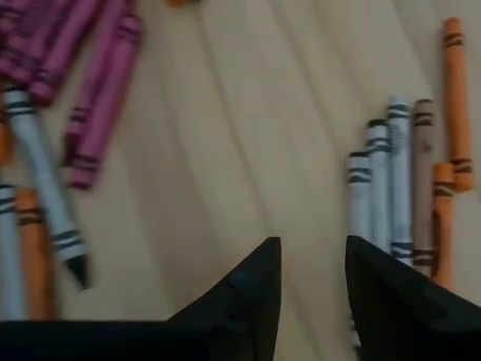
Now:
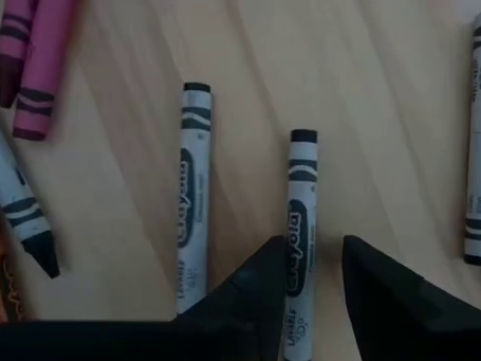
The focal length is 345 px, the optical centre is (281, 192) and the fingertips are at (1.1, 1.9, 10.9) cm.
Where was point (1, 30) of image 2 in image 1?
[70, 117]
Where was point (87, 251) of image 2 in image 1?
[110, 271]
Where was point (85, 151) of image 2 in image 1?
[116, 198]
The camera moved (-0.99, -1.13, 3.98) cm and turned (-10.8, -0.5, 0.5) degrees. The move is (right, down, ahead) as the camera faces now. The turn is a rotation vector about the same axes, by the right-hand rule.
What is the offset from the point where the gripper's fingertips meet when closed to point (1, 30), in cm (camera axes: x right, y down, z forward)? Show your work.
Match in image 1: (70, 117)
Lens distortion: small
Without the rotation = (70, 117) rotated by (10.8, 0.5, -0.5) degrees = (60, 48)
Shift in x = 60 - 1 = 59 px
Pixels from centre = 60 - 281 = -221 px
Depth = (focal length * move right - pixels from centre * move ahead) / shift = (345 * (-0.99) - (-221) * 3.98) / 59 = (-341.55 - (-879.58)) / 59 = 538.03 / 59 = 9.1 cm
Right of the camera = (x - centre x) * depth / focal length = (1 - 281) * 9.1 / 345 = -7.4 cm
Down from the camera = (y - centre y) * depth / focal length = (30 - 192) * 9.1 / 345 = -4.3 cm
Offset = (right, down, depth) - fingertips = (-7.4, -4.3, 9.1) - (1.1, 1.9, 10.9) = (-8.5, -6.2, -1.8) cm
Is that point where the fingertips would close? no
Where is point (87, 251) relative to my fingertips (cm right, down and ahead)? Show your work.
Match in image 1: (110, 271)
Lens distortion: small
Without the rotation = (110, 271) rotated by (10.8, 0.5, -0.5) degrees = (118, 206)
Shift in y = 206 - 251 = -45 px
Pixels from centre = 206 - 192 = 14 px
Depth = (focal length * move down - pixels from centre * move ahead) / shift = (345 * (-1.13) - 14 * 3.98) / (-45) = (-389.85 - 55.72) / (-45) = -445.57 / (-45) = 9.9 cm
Right of the camera = (x - centre x) * depth / focal length = (87 - 281) * 9.9 / 345 = -5.6 cm
Down from the camera = (y - centre y) * depth / focal length = (251 - 192) * 9.9 / 345 = 1.7 cm
Offset = (right, down, depth) - fingertips = (-5.6, 1.7, 9.9) - (1.1, 1.9, 10.9) = (-6.7, -0.2, -1.0) cm
Is that point where the fingertips would close? no
